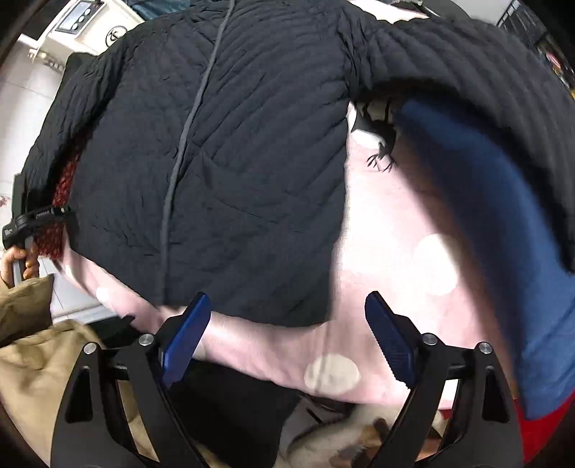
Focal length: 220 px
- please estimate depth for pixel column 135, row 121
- About 24.5 centimeters from the camera.
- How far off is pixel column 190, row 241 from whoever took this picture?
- 22.3 centimeters or so.
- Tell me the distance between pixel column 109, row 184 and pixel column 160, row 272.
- My estimate is 17.3 centimeters.
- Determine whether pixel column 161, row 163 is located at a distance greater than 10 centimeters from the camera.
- yes
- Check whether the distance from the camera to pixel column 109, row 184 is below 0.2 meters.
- no
